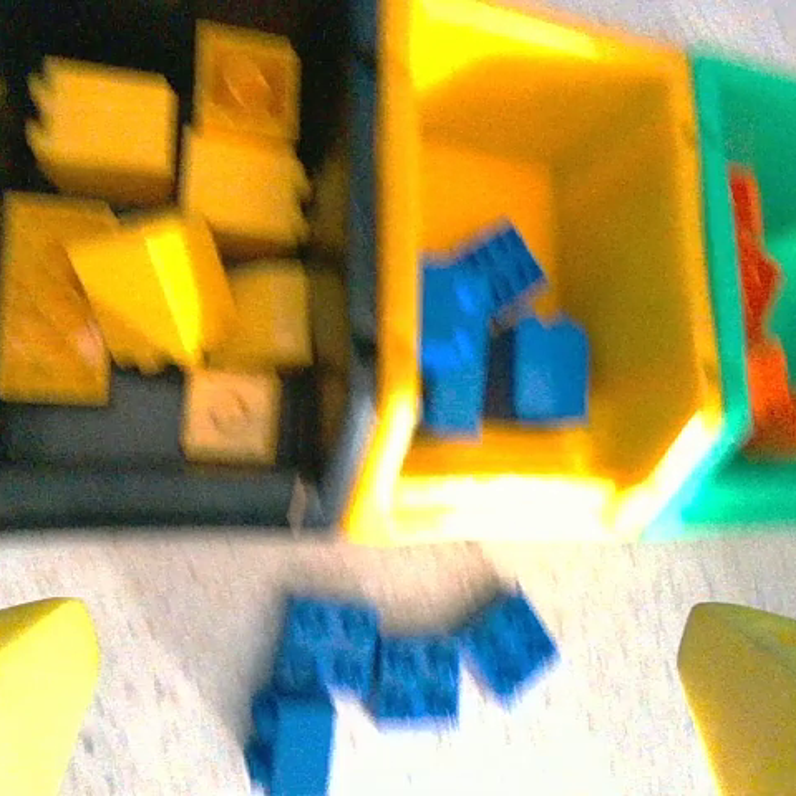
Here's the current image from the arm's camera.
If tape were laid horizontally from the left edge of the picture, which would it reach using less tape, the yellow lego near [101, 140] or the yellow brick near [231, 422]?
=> the yellow lego
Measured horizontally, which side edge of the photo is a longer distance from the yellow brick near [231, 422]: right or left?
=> right
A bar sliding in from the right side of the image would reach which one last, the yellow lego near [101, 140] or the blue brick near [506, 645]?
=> the yellow lego
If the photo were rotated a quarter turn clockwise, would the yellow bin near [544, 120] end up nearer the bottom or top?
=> bottom
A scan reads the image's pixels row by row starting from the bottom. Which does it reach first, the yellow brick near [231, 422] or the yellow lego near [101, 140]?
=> the yellow brick
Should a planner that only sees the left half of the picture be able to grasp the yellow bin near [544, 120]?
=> no
